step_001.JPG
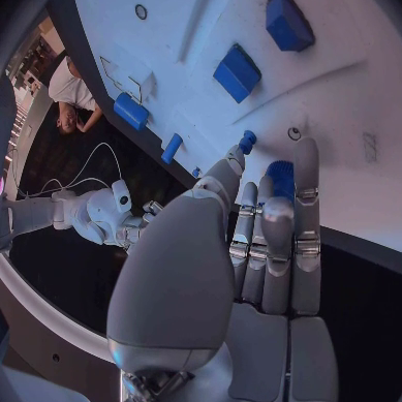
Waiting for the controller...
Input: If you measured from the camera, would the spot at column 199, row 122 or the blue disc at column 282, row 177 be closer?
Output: blue disc at column 282, row 177
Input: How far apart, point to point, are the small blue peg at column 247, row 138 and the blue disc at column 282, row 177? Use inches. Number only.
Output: 1.8
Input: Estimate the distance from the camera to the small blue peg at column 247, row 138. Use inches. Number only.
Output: 4.8
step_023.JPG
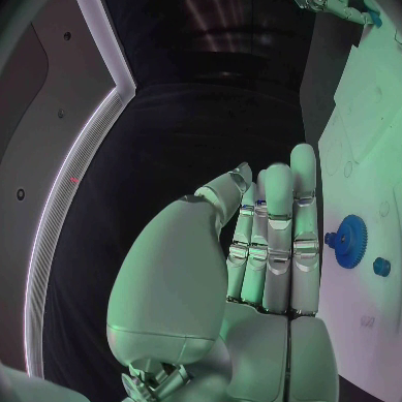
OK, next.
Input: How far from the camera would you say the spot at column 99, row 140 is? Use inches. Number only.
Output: 47.6
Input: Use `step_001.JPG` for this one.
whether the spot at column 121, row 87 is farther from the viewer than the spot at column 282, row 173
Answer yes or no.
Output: Yes
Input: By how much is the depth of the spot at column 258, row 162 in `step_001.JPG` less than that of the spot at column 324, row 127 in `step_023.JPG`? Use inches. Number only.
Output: 3.8
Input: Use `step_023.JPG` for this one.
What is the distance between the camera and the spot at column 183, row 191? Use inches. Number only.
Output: 29.0
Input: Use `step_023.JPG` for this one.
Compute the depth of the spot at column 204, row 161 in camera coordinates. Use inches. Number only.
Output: 30.4
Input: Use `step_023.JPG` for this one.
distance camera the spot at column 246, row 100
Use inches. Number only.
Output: 34.5
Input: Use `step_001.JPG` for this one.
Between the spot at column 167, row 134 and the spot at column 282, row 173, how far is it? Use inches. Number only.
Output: 7.3
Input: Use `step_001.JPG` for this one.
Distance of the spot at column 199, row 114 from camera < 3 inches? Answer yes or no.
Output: No
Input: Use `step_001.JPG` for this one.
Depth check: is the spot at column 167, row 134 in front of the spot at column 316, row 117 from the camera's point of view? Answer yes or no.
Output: No
